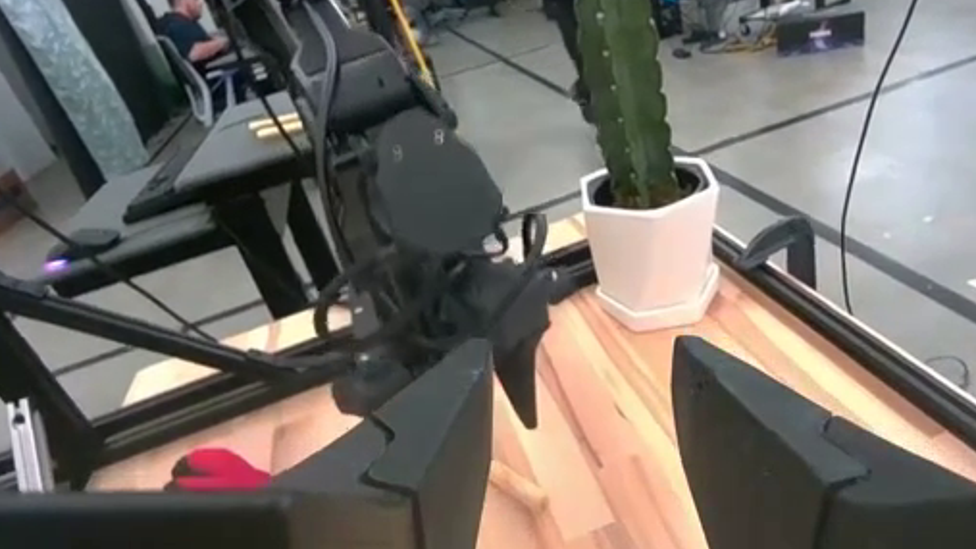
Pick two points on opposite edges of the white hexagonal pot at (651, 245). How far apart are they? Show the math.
Physical size ≈ 11.8 cm
Opposite edges: (592, 255), (712, 237)
Apparent size = √((712 − 592)² + (255 − 237)²) = 121 px
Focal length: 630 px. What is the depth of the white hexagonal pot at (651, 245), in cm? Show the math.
Distance = focal length × physical size / apparent size = 630 × 11.8 / 121 = 61.4 cm
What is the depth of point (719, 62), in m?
4.491
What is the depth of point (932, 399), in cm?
47.2
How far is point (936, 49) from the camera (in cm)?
360.6
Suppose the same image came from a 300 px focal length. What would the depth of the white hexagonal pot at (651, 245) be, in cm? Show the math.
Distance = focal length × physical size / apparent size = 300 × 11.8 / 121 = 29.3 cm
